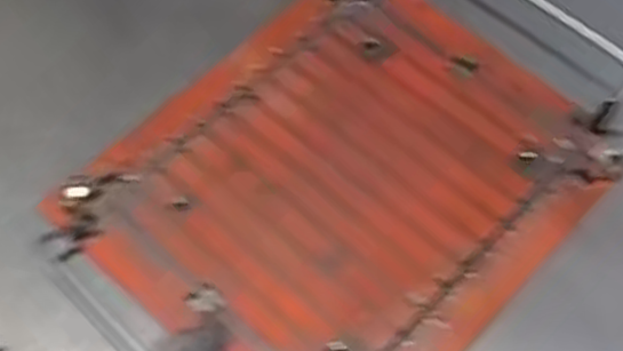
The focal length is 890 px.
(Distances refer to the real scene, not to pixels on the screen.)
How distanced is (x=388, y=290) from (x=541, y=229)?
4.29 inches

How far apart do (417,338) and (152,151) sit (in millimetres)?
200

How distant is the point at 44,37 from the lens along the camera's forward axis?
1.953 feet

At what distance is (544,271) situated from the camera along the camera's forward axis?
545 mm

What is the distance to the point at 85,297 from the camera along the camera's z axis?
514mm

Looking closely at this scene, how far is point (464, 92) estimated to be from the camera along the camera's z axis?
0.606m

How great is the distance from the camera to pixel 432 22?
0.634 metres

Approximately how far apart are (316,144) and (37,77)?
192 mm

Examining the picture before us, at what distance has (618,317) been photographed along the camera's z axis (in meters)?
0.540

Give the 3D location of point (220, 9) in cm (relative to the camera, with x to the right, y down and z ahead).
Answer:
(-6.6, -11.8, 63.2)

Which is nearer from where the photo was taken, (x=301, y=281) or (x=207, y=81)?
(x=301, y=281)

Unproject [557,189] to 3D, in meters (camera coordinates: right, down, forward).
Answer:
(0.153, 0.009, 0.569)

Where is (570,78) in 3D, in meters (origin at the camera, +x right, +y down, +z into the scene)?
(0.185, -0.069, 0.652)

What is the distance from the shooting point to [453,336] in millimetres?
515

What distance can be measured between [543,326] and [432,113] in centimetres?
15.4

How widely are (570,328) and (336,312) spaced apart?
0.139 m

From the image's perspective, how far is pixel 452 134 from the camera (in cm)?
58.6

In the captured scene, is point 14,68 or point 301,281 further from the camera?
point 14,68

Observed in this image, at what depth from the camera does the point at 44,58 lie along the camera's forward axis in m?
0.588

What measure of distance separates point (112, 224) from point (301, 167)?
0.405 ft
